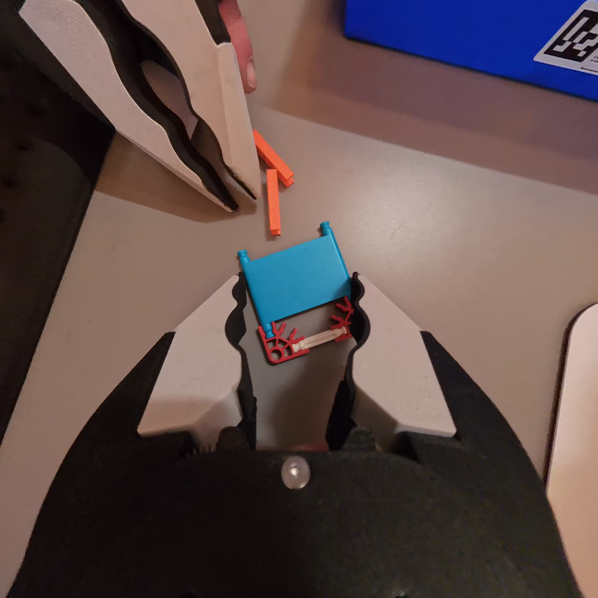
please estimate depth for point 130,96 0.109 meters
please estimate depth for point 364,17 0.152 meters
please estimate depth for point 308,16 0.169 meters
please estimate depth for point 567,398 0.146 meters
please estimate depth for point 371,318 0.097 meters
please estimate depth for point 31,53 0.102 meters
